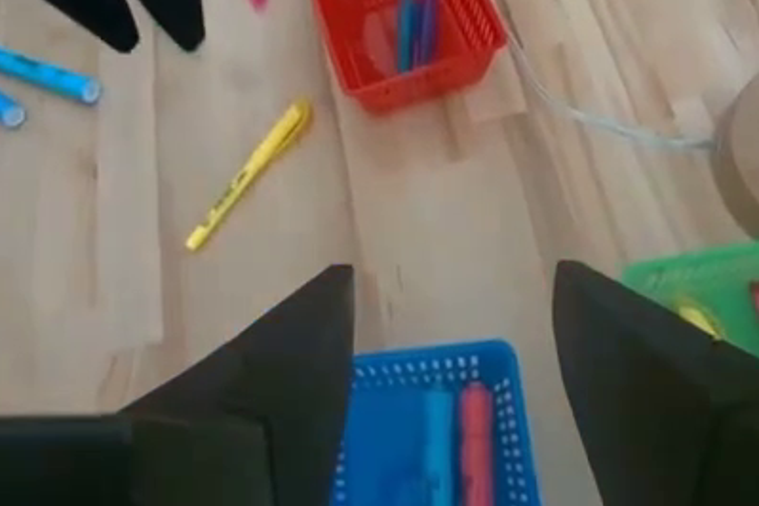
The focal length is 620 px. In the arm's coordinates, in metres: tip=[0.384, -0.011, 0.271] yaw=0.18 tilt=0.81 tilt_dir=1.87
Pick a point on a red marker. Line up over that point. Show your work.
Red marker: at (474, 396)
Where the gripper would land: (477, 418)
Gap right in the picture ≈ -0.001 m
Gap up in the picture ≈ 0.011 m
Picture right, in the arm's axes = (cos(yaw), sin(yaw)) = (cos(0.18), sin(0.18)) = (0.984, 0.179)
Picture up, in the arm's axes = (-sin(yaw), cos(yaw)) = (-0.179, 0.984)
Move = gap right × picture right + gap up × picture up = -0.001 × (0.984, 0.179) + 0.011 × (-0.179, 0.984) = (-0.003, 0.011) m
New position = tip + move = (0.384, -0.011) + (-0.003, 0.011) = (0.381, 0.000) m
Length of the move = √((-0.003)² + 0.011²) = 0.011 m
Lined up to begin with (within 0.02 m)? 0.011 < 0.02, so yes
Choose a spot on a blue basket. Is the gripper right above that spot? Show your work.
Blue basket: at (377, 493)
Where the gripper would land: (477, 418)
Gap right in the picture ≈ -0.059 m
Gap up in the picture ≈ -0.039 m
Picture right, in the arm's axes = (cos(yaw), sin(yaw)) = (cos(0.18), sin(0.18)) = (0.984, 0.179)
Picture up, in the arm's axes = (-sin(yaw), cos(yaw)) = (-0.179, 0.984)
Move = gap right × picture right + gap up × picture up = -0.059 × (0.984, 0.179) + (-0.039) × (-0.179, 0.984) = (-0.051, -0.049) m
New position = tip + move = (0.384, -0.011) + (-0.051, -0.049) = (0.333, -0.060) m
Length of the move = √((-0.051)² + (-0.049)²) = 0.071 m
Lined up (within 0.02 m)? 0.071 ≥ 0.02, so no
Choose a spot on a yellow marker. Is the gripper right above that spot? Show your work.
Yellow marker: at (288, 128)
Where the gripper would land: (477, 418)
Gap right in the picture ≈ -0.127 m
Gap up in the picture ≈ 0.200 m
Picture right, in the arm's axes = (cos(yaw), sin(yaw)) = (cos(0.18), sin(0.18)) = (0.984, 0.179)
Picture up, in the arm's axes = (-sin(yaw), cos(yaw)) = (-0.179, 0.984)
Move = gap right × picture right + gap up × picture up = -0.127 × (0.984, 0.179) + 0.200 × (-0.179, 0.984) = (-0.161, 0.174) m
New position = tip + move = (0.384, -0.011) + (-0.161, 0.174) = (0.223, 0.163) m
Length of the move = √((-0.161)² + 0.174²) = 0.237 m
Lined up (within 0.02 m)? 0.237 ≥ 0.02, so no
